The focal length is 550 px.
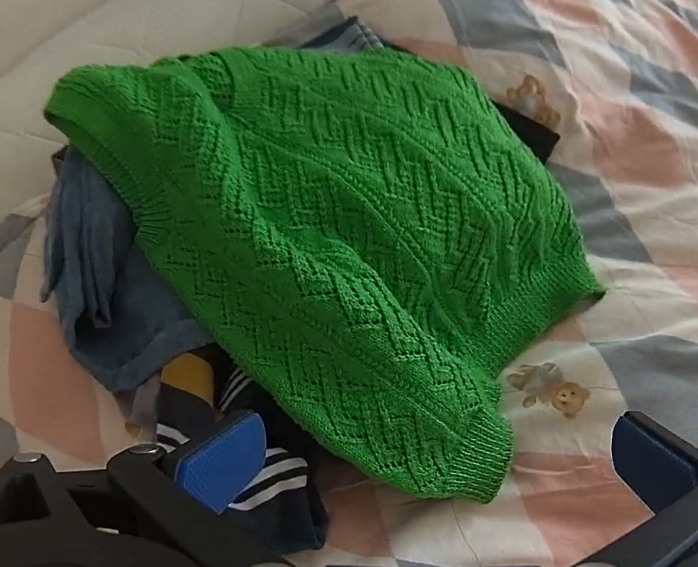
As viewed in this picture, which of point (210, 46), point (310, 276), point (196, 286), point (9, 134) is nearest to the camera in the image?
point (310, 276)

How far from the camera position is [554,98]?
0.594m

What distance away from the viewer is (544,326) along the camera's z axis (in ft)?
1.647

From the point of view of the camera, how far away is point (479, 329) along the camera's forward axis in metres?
0.481

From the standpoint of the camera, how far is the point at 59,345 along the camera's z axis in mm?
497

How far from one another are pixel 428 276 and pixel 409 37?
1.177ft

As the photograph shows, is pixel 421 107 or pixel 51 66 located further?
pixel 51 66

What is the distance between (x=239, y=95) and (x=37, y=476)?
46.3 centimetres

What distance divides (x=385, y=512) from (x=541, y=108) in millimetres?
474

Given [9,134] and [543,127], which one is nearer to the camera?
[543,127]

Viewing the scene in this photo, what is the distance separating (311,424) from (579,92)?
50.9 cm

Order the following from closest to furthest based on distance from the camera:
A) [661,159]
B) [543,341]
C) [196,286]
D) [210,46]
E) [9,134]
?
[196,286], [543,341], [661,159], [9,134], [210,46]

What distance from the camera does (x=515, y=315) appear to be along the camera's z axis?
498 millimetres

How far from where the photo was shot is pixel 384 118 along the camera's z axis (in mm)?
455

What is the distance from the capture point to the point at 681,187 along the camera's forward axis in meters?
0.547

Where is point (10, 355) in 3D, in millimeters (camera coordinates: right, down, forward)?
(-375, 74, 517)

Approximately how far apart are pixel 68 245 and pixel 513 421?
0.412 metres

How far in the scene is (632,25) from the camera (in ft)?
2.236

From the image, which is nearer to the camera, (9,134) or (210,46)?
(9,134)

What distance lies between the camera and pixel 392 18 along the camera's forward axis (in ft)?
2.108

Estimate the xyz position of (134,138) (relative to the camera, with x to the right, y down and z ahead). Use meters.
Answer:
(-0.181, -0.119, 0.422)

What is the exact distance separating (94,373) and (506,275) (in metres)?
0.373

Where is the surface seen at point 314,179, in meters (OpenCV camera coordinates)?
(-0.028, -0.081, 0.426)
